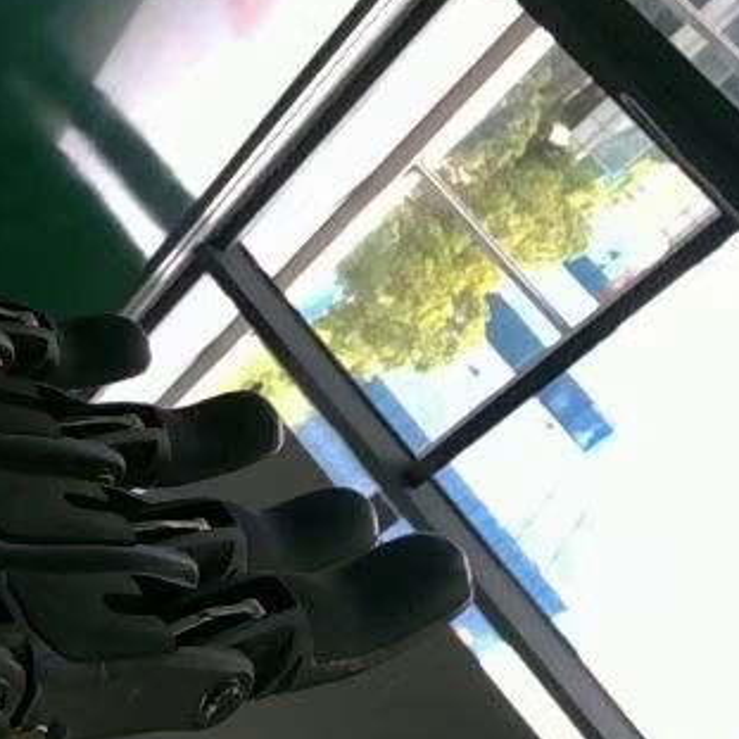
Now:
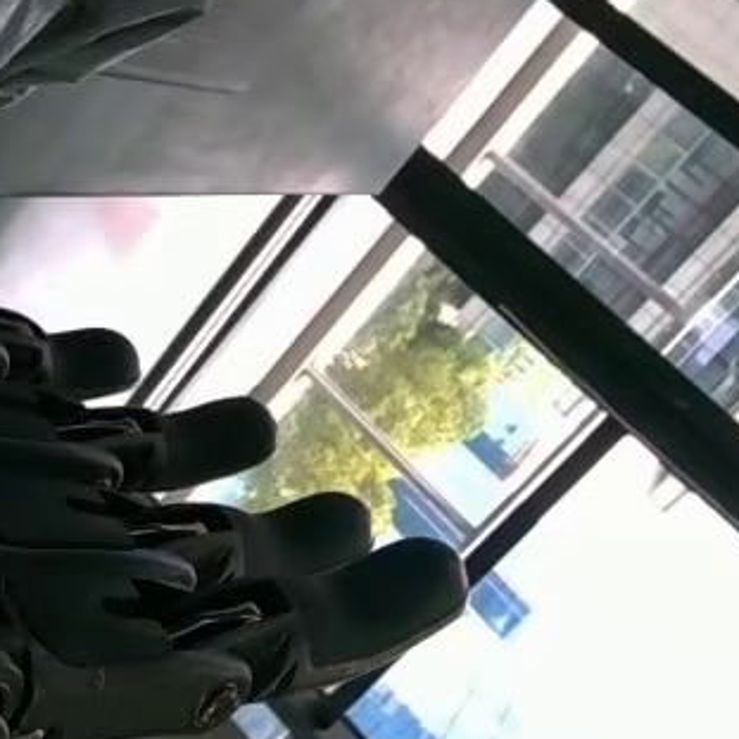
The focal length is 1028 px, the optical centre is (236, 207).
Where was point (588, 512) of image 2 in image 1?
[687, 334]
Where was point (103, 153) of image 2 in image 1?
out of view
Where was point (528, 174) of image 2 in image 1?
out of view
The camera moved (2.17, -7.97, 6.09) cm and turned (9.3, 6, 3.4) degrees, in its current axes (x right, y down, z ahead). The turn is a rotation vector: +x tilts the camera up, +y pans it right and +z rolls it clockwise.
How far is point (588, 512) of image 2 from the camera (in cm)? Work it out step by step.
Match in image 1: (687, 334)
Lens distortion: small
With the camera's turn undone = (687, 334) rotated by (-9.3, -6, -3.4) degrees = (587, 476)
Parallax in y = 476 − 512 = -36 px
Pixels from centre = 476 − 207 = 269 px
Depth = (focal length × move down − pixels from centre × move ahead) / parallax = (1028 × (-7.97) − 269 × 6.09) / (-36) = (-8193.16 − 1638.21) / (-36) = -9831.37 / (-36) = 273.1 cm
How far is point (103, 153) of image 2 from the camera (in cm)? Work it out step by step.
Match in image 1: out of view, so can't triangulate
Depth ≈ 41.6 cm
